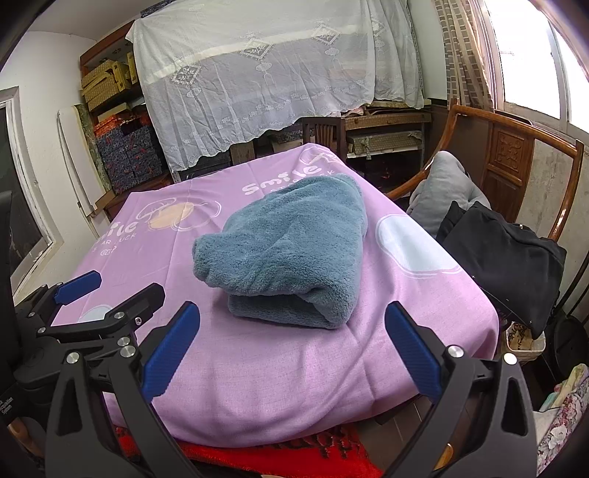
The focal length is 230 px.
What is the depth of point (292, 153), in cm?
76.7
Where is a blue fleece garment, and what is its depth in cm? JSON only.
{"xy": [285, 256], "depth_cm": 21.9}
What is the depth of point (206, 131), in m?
1.169
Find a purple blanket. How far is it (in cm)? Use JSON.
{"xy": [250, 382], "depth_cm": 18.8}
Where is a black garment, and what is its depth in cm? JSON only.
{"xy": [475, 234], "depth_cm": 35.5}
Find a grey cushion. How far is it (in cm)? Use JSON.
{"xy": [446, 185], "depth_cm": 43.5}
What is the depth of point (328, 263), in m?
0.211
